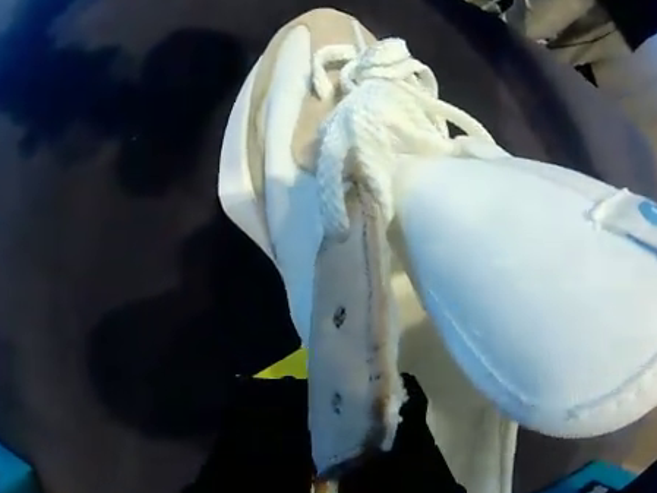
The estimated distance from the surface at <218, 8> to the surface at <95, 182> is 7.9in.
Of the surface at <60, 209> and the surface at <296, 56>, the lower depth value goes to the surface at <296, 56>.
Relative to the camera, the surface at <218, 8> sits at a depth of 8.7in.
The surface at <111, 70> has a depth from the camera of 7.7in.
In camera coordinates, the surface at <167, 293> has a depth of 7.6in.
Taking depth into account, the surface at <296, 56> and the surface at <167, 293> are 6.7in apart.
The camera's distance to the surface at <246, 21> comes out to 8.8in.
The camera sees the surface at <95, 182> at a depth of 7.4in.
